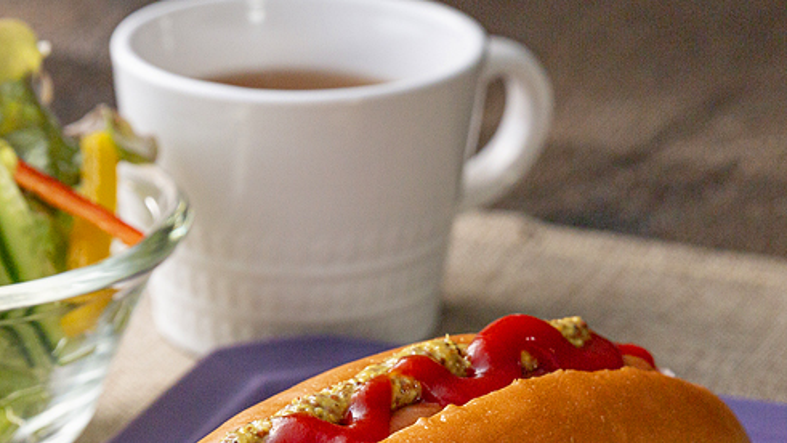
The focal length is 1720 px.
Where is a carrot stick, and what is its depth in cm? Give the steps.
Location: (74, 203)
Edges: (15, 169), (140, 239)
Span in the image = √((140 - 15)² + (239 - 169)²) = 143 px
True span ≈ 3.4 cm
Distance from the camera = focal length · true span / span in the image = 1720 · 3.4 / 143 = 40.9 cm
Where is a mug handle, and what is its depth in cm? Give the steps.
Location: (512, 125)
Edges: (491, 201), (526, 48)
Span in the image = √((526 - 491)² + (201 - 48)²) = 157 px
True span ≈ 4.4 cm
Distance from the camera = focal length · true span / span in the image = 1720 · 4.4 / 157 = 48.2 cm
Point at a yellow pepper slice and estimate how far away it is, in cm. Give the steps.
Location: (90, 233)
Edges: (80, 333), (101, 132)
Span in the image = √((101 - 80)² + (333 - 132)²) = 202 px
True span ≈ 4.9 cm
Distance from the camera = focal length · true span / span in the image = 1720 · 4.9 / 202 = 41.7 cm
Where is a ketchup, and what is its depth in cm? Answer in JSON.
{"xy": [433, 386], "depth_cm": 35.8}
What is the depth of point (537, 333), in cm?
37.1
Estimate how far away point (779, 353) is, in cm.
46.7
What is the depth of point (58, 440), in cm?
41.9
